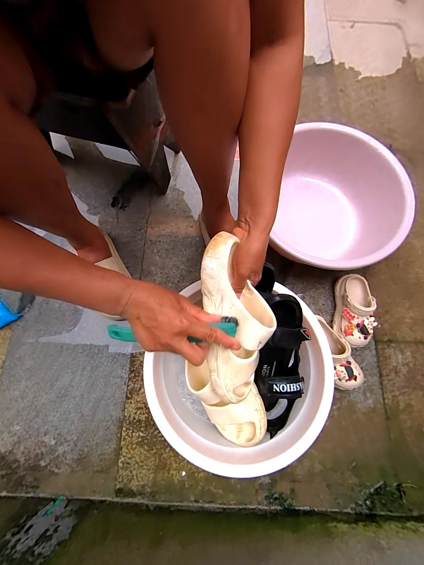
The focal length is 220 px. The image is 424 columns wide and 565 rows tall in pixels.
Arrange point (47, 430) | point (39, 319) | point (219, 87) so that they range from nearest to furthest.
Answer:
point (219, 87) → point (47, 430) → point (39, 319)

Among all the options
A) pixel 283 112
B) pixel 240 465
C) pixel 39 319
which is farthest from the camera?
pixel 39 319

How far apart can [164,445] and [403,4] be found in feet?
5.579

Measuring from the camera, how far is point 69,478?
464 millimetres

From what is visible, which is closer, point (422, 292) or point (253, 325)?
point (253, 325)

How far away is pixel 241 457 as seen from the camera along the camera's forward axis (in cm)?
39.0

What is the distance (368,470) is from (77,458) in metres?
0.625

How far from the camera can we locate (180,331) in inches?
10.93

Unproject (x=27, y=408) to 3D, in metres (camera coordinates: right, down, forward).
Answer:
(-0.418, 0.287, 0.497)

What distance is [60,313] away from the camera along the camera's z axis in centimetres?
55.1

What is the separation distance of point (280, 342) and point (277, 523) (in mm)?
351

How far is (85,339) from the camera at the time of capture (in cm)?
53.6

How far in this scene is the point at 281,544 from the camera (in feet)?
1.210

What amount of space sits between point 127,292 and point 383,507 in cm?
66.3

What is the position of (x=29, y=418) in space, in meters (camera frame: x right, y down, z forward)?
(-0.410, 0.306, 0.492)

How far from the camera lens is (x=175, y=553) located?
357mm

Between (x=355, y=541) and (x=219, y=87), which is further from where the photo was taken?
(x=355, y=541)

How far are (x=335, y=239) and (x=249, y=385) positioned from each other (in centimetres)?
47.8

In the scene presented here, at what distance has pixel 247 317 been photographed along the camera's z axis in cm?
31.8

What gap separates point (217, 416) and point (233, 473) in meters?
0.088

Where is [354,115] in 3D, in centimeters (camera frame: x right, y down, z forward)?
(46.4, -54.3, 71.2)

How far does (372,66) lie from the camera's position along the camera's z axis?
0.757m

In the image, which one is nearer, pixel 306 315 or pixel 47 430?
pixel 306 315
